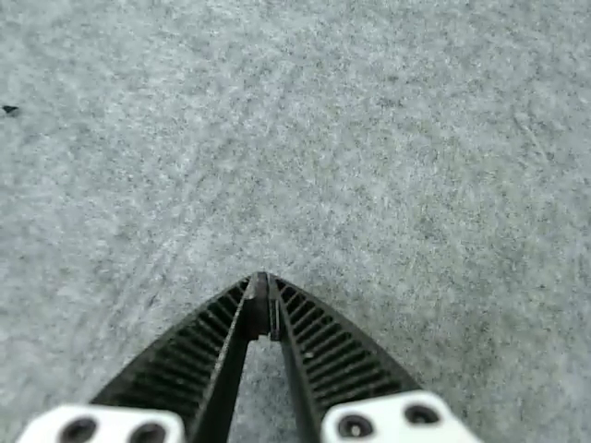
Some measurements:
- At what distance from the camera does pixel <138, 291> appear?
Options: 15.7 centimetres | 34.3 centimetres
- 15.7 centimetres
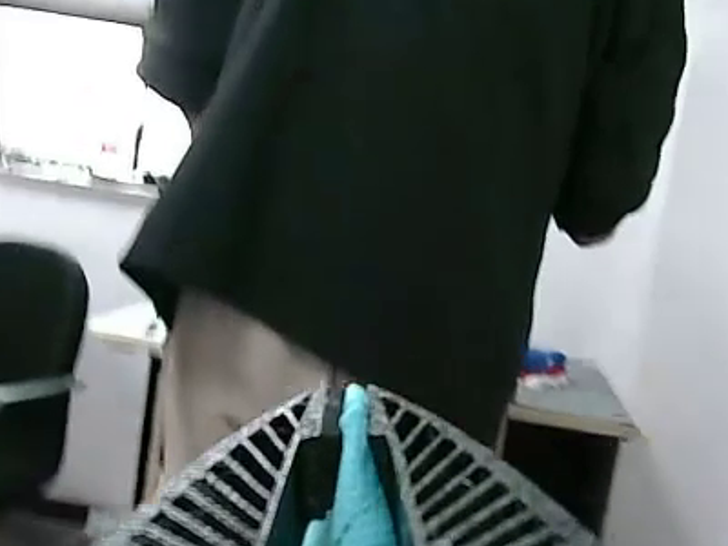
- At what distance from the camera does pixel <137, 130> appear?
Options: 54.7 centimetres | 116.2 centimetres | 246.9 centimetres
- 246.9 centimetres
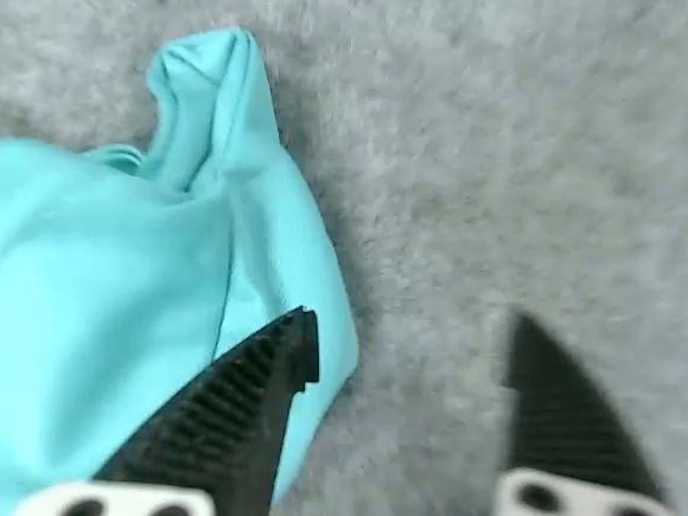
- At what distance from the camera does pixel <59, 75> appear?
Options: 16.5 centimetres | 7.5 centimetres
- 16.5 centimetres
